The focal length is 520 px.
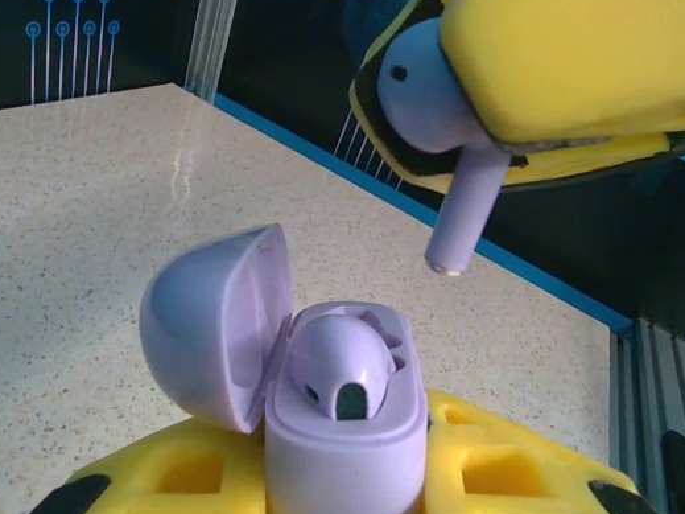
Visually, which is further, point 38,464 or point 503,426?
point 38,464

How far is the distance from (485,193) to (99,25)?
69.3cm

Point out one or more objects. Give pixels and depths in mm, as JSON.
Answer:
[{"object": "lavender charging case", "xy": [346, 447], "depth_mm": 56}]

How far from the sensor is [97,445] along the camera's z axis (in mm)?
306

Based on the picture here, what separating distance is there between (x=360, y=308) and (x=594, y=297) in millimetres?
701

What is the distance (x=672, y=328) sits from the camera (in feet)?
2.170

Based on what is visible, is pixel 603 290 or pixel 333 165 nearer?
pixel 603 290

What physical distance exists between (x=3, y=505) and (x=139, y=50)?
1.968 ft

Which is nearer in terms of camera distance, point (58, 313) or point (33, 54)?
point (58, 313)

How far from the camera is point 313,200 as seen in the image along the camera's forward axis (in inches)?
24.89

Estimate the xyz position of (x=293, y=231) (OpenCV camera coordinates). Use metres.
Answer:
(-0.053, -0.028, 0.560)

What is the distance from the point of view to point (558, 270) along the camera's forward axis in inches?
27.49

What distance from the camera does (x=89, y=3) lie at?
586 millimetres

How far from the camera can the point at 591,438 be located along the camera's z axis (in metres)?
0.459

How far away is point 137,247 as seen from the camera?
17.93 inches

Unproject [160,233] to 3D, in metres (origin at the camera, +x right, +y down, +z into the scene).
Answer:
(-0.171, -0.023, 0.481)

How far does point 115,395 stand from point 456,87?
33.9 centimetres

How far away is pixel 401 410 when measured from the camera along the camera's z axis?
0.060 metres
